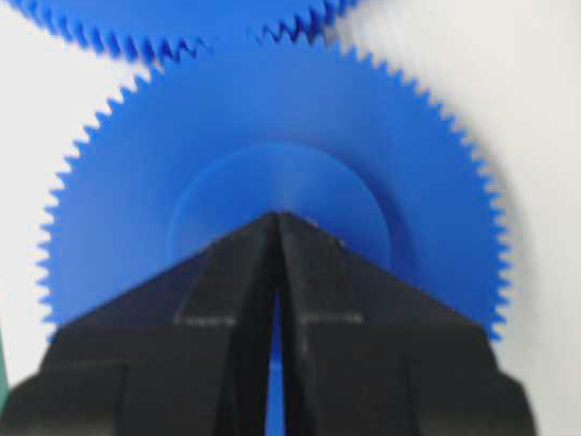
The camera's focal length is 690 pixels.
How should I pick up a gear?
Hold it gently and lift it straight up so its teeth don't catch on the one next to it.
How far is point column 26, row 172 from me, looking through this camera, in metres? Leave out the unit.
0.191
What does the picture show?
A dark gripper reaches over a toothed blue disc on a pale surface, with part of another toothed blue disc at the top.
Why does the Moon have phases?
As the Moon orbits Earth, we see different amounts of its sunlit half.
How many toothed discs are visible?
Two, one only partly in view.
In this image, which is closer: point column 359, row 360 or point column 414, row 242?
point column 359, row 360
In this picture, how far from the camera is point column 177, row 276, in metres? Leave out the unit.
0.106
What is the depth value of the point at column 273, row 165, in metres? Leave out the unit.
0.171
